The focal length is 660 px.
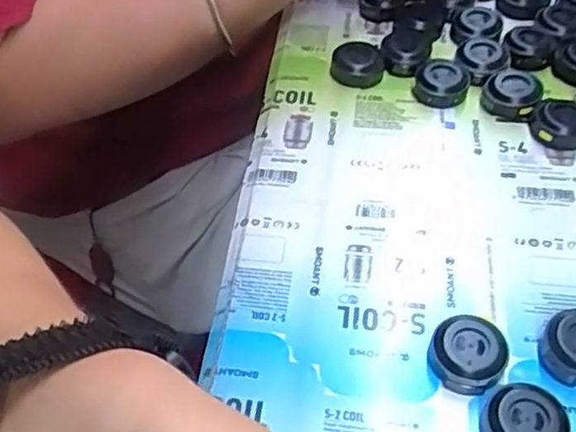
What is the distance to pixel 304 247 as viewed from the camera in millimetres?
316

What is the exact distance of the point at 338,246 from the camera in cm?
31.5

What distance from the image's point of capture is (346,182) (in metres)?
0.343

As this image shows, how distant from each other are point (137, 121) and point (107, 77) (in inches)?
4.66

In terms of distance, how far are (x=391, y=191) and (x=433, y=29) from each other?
0.433 ft

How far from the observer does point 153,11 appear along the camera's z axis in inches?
15.23

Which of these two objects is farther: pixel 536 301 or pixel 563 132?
pixel 563 132

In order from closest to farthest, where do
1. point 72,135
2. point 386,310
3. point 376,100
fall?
point 386,310, point 376,100, point 72,135

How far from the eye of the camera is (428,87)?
0.374m

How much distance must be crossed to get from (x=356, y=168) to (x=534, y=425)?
15.7 cm

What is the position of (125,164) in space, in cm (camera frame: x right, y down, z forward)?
(-13.2, -4.1, 53.2)

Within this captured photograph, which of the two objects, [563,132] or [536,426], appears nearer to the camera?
[536,426]

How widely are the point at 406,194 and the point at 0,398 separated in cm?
23.6

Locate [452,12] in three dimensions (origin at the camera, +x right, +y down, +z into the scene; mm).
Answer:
(101, -125, 419)

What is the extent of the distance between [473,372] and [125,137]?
35.2cm

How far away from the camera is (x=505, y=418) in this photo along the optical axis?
243 mm

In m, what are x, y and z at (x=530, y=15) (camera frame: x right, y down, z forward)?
(0.149, -0.124, 0.422)

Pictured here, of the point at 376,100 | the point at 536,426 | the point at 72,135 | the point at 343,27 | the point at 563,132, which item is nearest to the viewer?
the point at 536,426

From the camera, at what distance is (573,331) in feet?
0.878

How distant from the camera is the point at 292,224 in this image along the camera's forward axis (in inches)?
12.72

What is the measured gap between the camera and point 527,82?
36.4 centimetres

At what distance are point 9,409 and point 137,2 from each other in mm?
303
